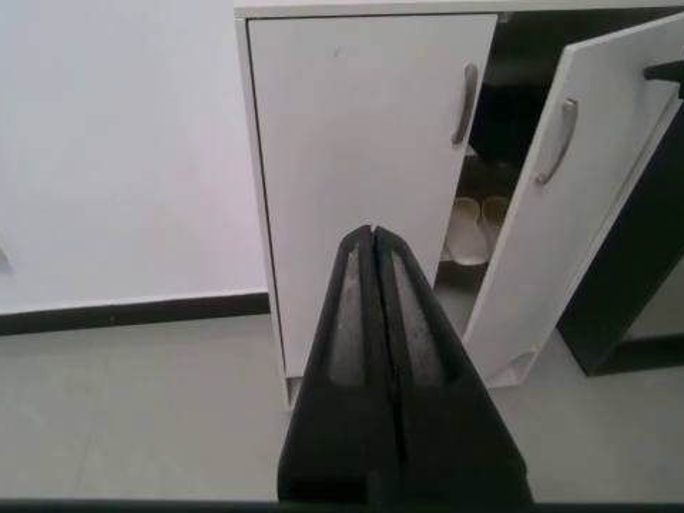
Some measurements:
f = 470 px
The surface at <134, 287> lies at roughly 1016 mm from the camera.
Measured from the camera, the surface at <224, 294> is 1066 mm away.
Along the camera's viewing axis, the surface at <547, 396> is 1005 mm out.
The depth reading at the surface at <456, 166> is 573 mm.
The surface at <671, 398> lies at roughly 1014 mm from the camera.
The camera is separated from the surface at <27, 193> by 827 mm.
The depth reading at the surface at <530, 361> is 934 mm.
